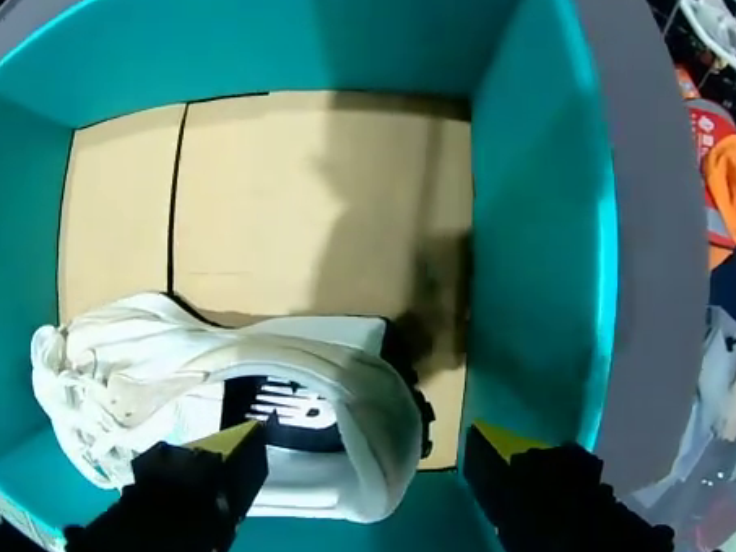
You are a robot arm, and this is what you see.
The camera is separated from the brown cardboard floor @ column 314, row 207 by 9 in.
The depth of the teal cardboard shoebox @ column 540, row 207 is 5 in.
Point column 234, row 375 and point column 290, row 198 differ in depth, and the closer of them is point column 234, row 375.
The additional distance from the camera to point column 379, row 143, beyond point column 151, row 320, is 2 in.
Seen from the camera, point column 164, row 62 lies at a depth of 7 in.
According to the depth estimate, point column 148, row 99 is 8 in from the camera.
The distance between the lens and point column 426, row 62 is 7 in.
